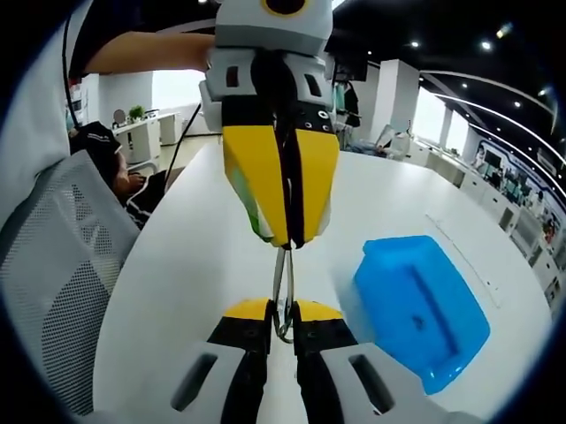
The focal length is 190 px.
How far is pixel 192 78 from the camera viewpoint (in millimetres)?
2907

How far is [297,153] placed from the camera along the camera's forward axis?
0.239ft

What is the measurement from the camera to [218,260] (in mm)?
209

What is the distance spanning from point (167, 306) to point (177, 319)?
0.02 metres

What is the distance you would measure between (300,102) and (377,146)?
234.5 centimetres

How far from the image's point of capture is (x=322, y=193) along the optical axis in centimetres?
7.1

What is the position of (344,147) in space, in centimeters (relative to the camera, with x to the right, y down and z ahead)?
(70.7, -81.3, 202.6)

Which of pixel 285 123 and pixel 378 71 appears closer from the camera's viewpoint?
pixel 285 123

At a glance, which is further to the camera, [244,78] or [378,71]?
[378,71]

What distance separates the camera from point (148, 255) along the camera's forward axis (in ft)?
0.63

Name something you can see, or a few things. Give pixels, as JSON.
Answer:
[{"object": "tweezers", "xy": [283, 286]}]

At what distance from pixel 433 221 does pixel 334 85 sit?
1.74 meters

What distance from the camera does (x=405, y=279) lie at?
201 mm

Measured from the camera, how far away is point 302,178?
70 mm

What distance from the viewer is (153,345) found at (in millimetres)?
107

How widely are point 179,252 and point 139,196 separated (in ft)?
2.19

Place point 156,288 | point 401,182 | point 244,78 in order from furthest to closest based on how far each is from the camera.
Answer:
point 401,182 → point 156,288 → point 244,78

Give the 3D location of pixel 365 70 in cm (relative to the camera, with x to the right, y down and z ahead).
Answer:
(74.0, -133.0, 119.6)
